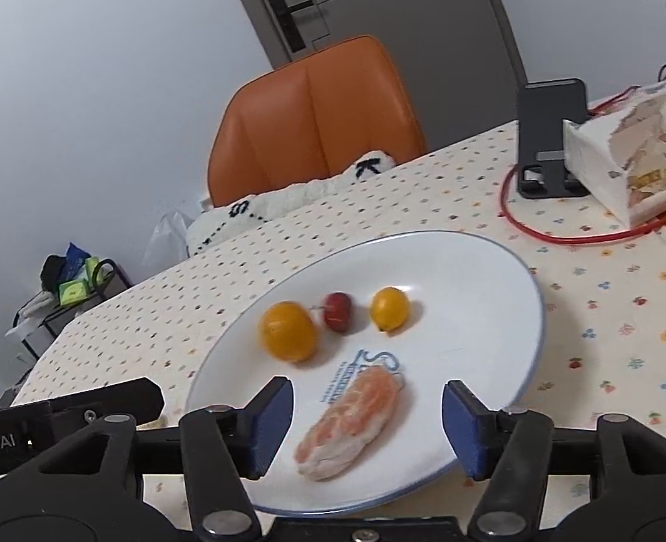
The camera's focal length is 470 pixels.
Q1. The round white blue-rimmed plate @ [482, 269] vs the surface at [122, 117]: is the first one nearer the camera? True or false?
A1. true

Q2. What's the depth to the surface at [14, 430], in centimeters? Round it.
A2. 12 cm

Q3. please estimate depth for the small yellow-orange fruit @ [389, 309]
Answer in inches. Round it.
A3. 11 in

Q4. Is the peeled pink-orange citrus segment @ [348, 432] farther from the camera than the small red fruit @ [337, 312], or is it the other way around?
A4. the small red fruit

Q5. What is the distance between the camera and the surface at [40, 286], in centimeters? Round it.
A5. 202 cm

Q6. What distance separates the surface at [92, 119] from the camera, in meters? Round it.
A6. 1.67 m

